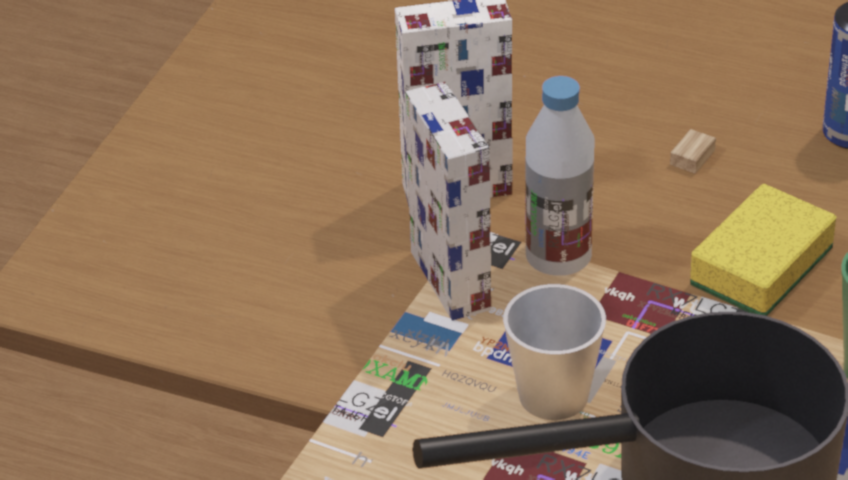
What is the Euclidean distance between the cup at [554, 348] and the pot at [698, 408]? Give it in m. 0.12
depth of the bottle at [559, 182]
Give it in m. 1.95
How far does the camera sit from the pot at [698, 408]? Give it in m. 1.89
